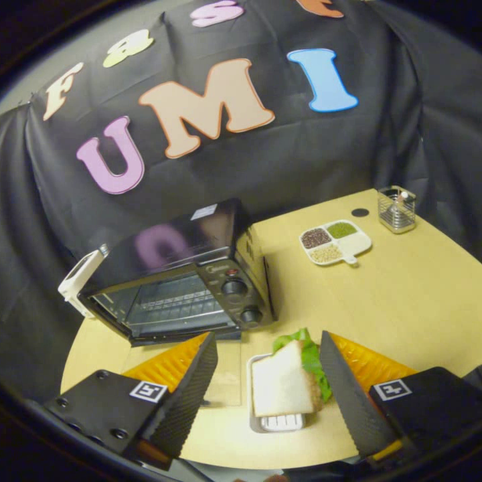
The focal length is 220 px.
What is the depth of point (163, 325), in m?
0.387
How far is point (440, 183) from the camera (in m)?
0.669
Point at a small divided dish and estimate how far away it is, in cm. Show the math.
Pixel: (332, 243)
Opposite edges: (301, 243), (371, 240)
Span in pixels = √((371 - 301)² + (243 - 240)²) = 70 px
Real span ≈ 16.9 cm
Distance from the camera = focal length · real span / span in pixels = 220 · 16.9 / 70 = 53.1 cm
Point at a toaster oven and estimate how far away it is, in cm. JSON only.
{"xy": [171, 285], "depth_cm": 48.2}
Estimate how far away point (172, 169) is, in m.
0.622
